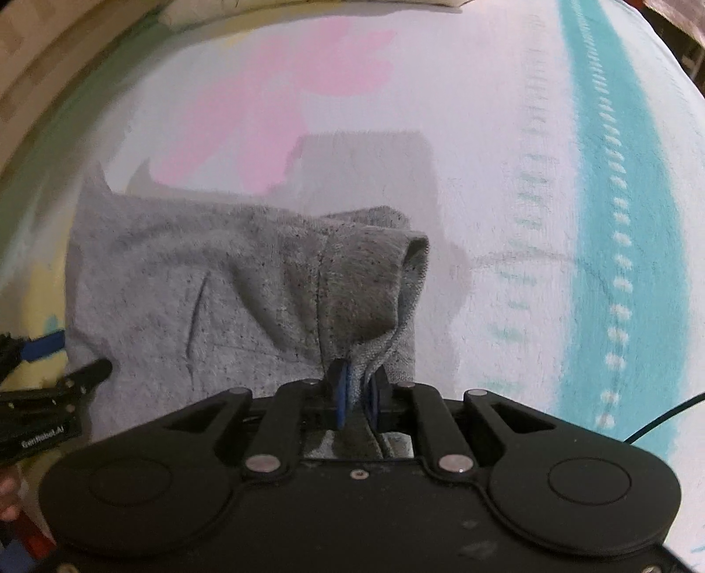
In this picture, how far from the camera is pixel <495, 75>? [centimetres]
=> Approximately 23.9 centimetres
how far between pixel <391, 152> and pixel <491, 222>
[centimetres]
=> Approximately 8.9 centimetres
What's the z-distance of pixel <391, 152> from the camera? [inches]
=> Approximately 8.6 inches
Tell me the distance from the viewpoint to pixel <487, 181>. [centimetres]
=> Approximately 20.2 centimetres
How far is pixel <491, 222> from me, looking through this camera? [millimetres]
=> Approximately 191 millimetres
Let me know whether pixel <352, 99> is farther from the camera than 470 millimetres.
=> Nope
